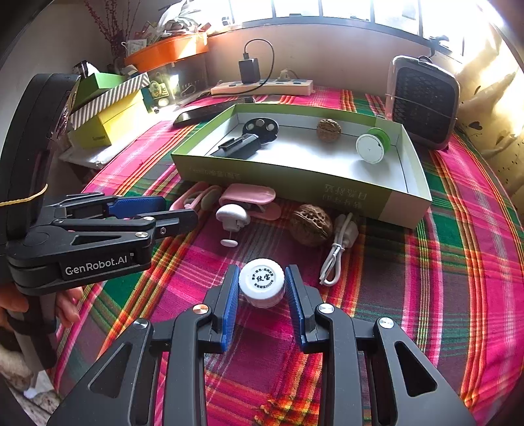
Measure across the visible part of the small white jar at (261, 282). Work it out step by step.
Real span ≈ 3.0 cm
Edge pixels: (261, 258), (261, 308)
Span in pixels = 308 - 258 = 50 px
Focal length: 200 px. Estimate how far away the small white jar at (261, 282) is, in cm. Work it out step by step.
Depth = focal length × real span / span in pixels = 200 × 3.0 / 50 = 12.0 cm
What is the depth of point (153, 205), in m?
0.17
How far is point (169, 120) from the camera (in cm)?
38.3
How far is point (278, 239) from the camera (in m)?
0.15
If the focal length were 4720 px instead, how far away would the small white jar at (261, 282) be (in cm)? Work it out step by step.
Depth = focal length × real span / span in pixels = 4720 × 3.0 / 50 = 283.2 cm
